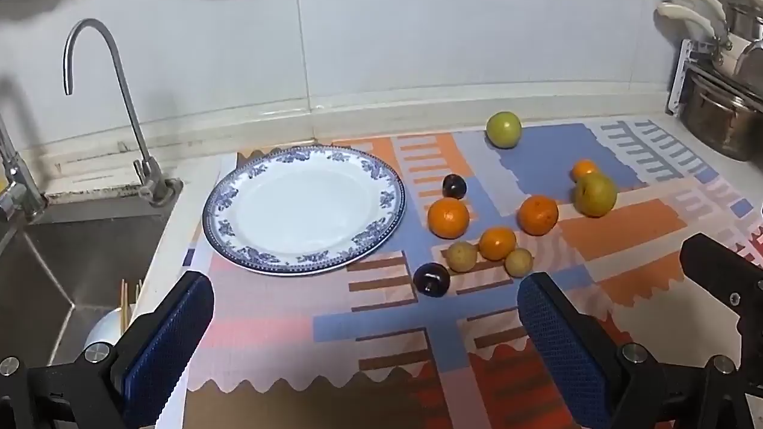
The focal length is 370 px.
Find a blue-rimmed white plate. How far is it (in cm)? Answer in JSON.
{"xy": [301, 210], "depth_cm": 39.3}
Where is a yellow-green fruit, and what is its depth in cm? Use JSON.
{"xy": [461, 253], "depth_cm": 30.3}
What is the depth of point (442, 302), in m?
0.285
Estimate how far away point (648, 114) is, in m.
0.574
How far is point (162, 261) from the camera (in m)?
0.334
